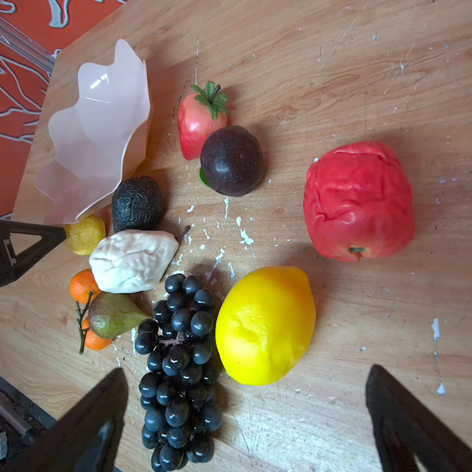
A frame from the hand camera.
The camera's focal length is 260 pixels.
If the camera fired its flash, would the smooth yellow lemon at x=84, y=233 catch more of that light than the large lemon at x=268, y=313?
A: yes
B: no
B
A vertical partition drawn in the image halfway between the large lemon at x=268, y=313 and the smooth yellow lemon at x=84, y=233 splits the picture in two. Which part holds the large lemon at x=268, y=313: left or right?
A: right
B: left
A
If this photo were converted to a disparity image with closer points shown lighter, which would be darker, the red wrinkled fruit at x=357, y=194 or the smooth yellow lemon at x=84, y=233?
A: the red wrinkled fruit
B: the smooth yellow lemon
B
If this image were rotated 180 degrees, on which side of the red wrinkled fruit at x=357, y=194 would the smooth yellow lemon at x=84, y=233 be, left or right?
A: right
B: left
A
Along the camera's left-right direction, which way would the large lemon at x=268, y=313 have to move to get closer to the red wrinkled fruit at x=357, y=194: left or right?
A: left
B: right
B
